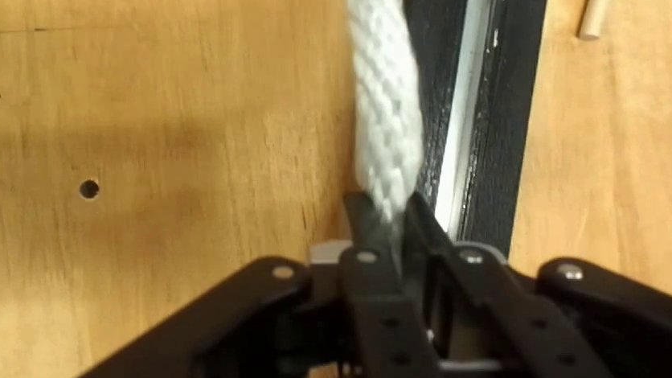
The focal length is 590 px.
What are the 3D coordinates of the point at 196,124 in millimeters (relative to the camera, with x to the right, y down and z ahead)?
(-72, -33, 296)

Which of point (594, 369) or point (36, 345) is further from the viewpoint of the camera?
point (36, 345)

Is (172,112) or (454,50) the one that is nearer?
(454,50)

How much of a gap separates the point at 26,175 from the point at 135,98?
0.06m

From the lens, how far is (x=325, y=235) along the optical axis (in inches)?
12.53

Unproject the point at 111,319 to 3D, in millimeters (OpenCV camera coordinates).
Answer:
(-113, 66, 288)

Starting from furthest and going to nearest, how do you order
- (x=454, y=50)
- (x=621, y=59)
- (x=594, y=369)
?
(x=621, y=59), (x=454, y=50), (x=594, y=369)

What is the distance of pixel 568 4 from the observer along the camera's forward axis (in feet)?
1.17

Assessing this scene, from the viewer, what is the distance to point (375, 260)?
128 millimetres

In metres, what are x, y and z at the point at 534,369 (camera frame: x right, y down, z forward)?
(0.029, 0.026, 0.090)

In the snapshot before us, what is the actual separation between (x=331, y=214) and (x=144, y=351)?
0.23 metres

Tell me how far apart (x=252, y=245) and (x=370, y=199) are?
15.7 cm

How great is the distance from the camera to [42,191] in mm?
276

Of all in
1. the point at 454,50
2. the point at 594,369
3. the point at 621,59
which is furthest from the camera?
the point at 621,59

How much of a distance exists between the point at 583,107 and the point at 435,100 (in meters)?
0.14

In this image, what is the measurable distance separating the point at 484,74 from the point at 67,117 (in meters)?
0.20

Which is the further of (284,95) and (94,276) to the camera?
(284,95)

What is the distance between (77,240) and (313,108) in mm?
138

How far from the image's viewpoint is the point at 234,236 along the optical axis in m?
0.30

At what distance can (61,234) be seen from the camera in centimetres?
28.0

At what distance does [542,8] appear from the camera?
0.28m

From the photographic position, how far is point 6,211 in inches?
10.70

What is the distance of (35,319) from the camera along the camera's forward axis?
0.912 feet
